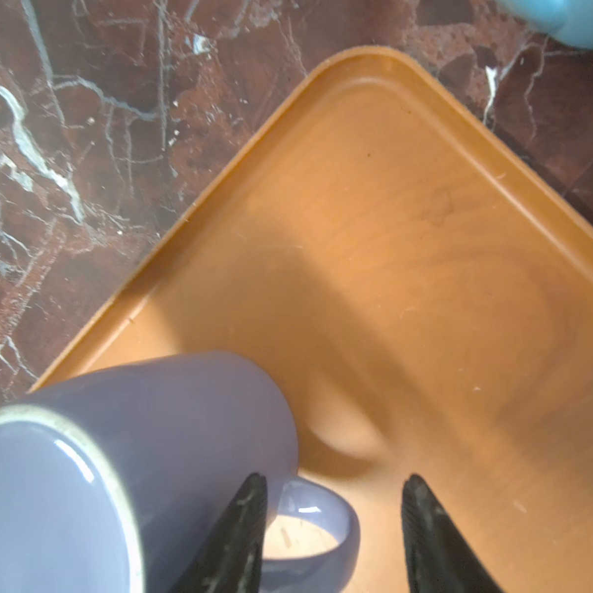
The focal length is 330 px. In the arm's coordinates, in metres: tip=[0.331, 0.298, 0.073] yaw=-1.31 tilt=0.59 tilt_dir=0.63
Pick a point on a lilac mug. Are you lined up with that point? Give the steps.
Lilac mug: at (83, 487)
Spot straight below the gripper: (356, 428)
Error right in the picture: about -0.053 m
Error up in the picture: about 0.007 m, ignoring height (the point only appears below the landing spot because of the viewpoint)
Picture right, in the arm's axes = (cos(yaw), sin(yaw)) = (cos(-1.31), sin(-1.31)) = (0.258, -0.966)
Picture up, in the arm's axes = (-sin(yaw), cos(yaw)) = (0.966, 0.258)
Move = error right * picture right + error up * picture up = -0.053 * (0.258, -0.966) + 0.007 * (0.966, 0.258) = (-0.007, 0.053) m
Target = tip + move = (0.331, 0.298) + (-0.007, 0.053) = (0.324, 0.351) m
Distance to move = sqrt((-0.007)^2 + 0.053^2) = 0.053 m
Lined up (within 0.02 m)? 0.053 >= 0.02, so no
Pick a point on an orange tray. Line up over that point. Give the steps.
Orange tray: at (475, 353)
Spot straight below the gripper: (356, 428)
Error right in the picture: about 0.051 m
Error up in the picture: about 0.032 m
Picture right, in the arm's axes = (cos(yaw), sin(yaw)) = (cos(-1.31), sin(-1.31)) = (0.258, -0.966)
Picture up, in the arm's axes = (-sin(yaw), cos(yaw)) = (0.966, 0.258)
Move = error right * picture right + error up * picture up = 0.051 * (0.258, -0.966) + 0.032 * (0.966, 0.258) = (0.044, -0.041) m
Target = tip + move = (0.331, 0.298) + (0.044, -0.041) = (0.375, 0.257) m
Distance to move = sqrt(0.044^2 + (-0.041)^2) = 0.060 m
Lined up already (within 0.02 m)? 0.060 >= 0.02, so no
